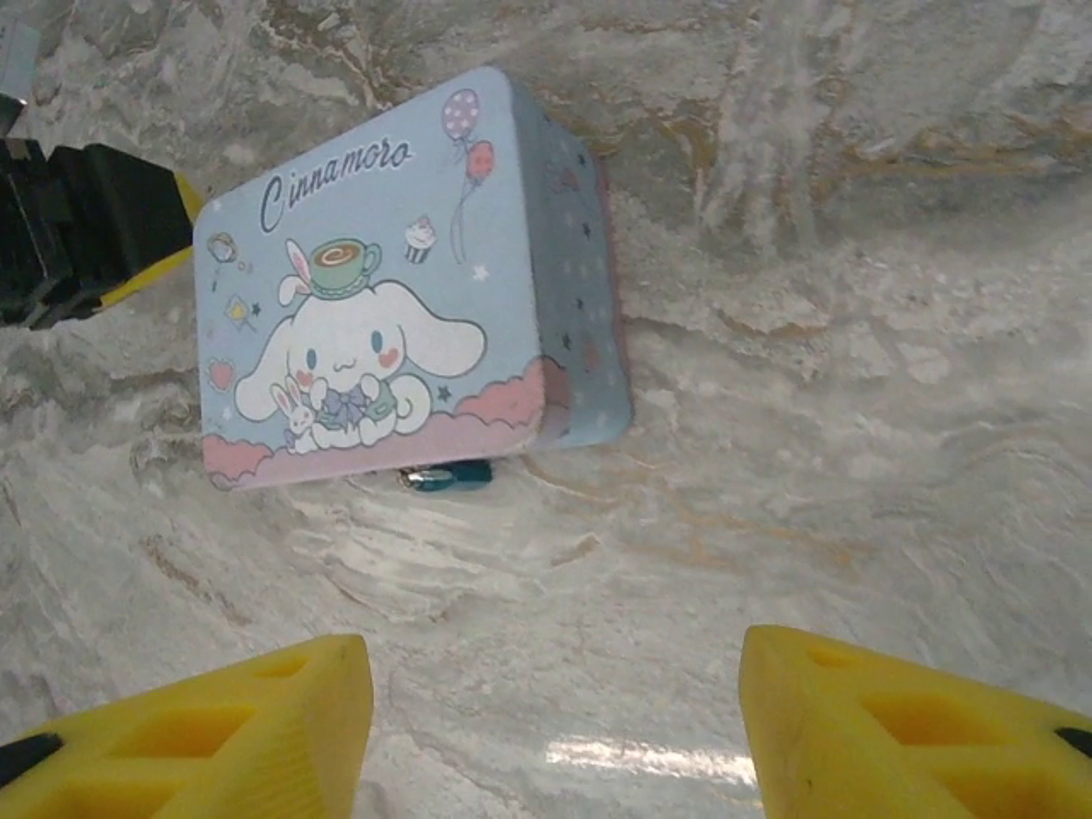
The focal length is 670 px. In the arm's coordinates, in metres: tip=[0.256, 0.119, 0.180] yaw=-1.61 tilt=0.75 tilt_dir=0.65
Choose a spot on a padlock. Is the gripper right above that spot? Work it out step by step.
Padlock: at (449, 476)
Spot straight below the gripper: (796, 547)
Error right in the image: about -0.132 m
Error up in the image: about 0.026 m
Image right, in the arm's axes = (cos(yaw), sin(yaw)) = (cos(-1.61), sin(-1.61)) = (-0.039, -0.999)
Image up, in the arm's axes = (-sin(yaw), cos(yaw)) = (0.999, -0.039)
Move = error right * image right + error up * image up = -0.132 * (-0.039, -0.999) + 0.026 * (0.999, -0.039) = (0.031, 0.131) m
Goal = tip + move = (0.256, 0.119) + (0.031, 0.131) = (0.287, 0.250) m
Length of the move = sqrt(0.031^2 + 0.131^2) = 0.135 m
Lined up (within 0.02 m)? 0.135 >= 0.02, so no
